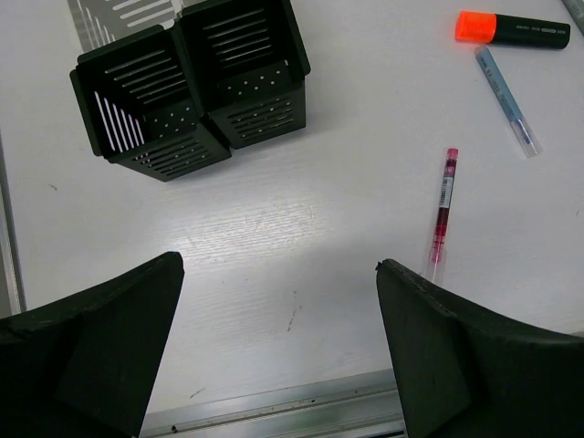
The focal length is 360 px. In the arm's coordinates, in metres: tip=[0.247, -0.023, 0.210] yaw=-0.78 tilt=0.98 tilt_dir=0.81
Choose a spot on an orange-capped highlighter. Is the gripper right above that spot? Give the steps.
Orange-capped highlighter: pixel (484, 27)
Spot straight below the gripper: (294, 259)
Error right in the image ≈ 0.183 m
Error up in the image ≈ 0.222 m
Image right, in the arm's axes = (cos(yaw), sin(yaw)) = (cos(-0.78), sin(-0.78)) = (0.711, -0.703)
Image up, in the arm's axes = (-sin(yaw), cos(yaw)) = (0.703, 0.711)
Move = error right × image right + error up × image up = 0.183 × (0.711, -0.703) + 0.222 × (0.703, 0.711) = (0.286, 0.029) m
Goal = tip + move = (0.247, -0.023) + (0.286, 0.029) = (0.533, 0.006) m
Length of the move = √(0.286² + 0.029²) = 0.287 m
Lined up (within 0.02 m)? 0.287 ≥ 0.02, so no
